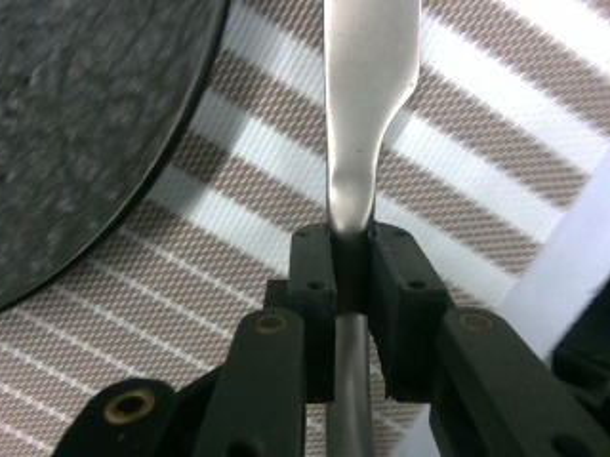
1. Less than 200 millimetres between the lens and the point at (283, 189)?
Yep
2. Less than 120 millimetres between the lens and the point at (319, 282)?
Yep
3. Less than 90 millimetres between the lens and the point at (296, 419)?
Yep
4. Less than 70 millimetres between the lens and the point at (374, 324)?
Nope
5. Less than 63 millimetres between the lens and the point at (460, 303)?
Nope
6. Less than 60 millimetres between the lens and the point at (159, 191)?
Nope
